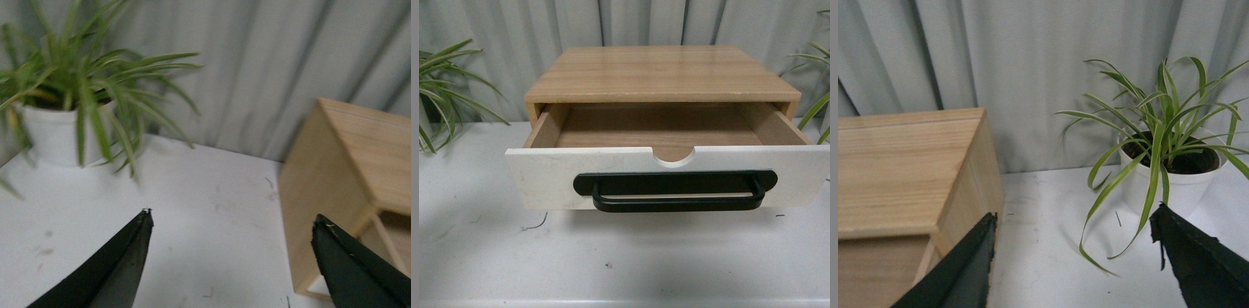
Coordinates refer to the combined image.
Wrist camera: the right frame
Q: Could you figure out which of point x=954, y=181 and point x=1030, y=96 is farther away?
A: Point x=1030, y=96.
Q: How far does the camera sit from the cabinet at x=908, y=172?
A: 29.3 cm.
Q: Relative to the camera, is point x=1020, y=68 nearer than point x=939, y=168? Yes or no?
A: No.
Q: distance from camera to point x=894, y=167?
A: 30.4 cm.
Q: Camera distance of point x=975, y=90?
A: 46.2 cm.
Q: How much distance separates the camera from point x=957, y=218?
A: 27.2 cm.
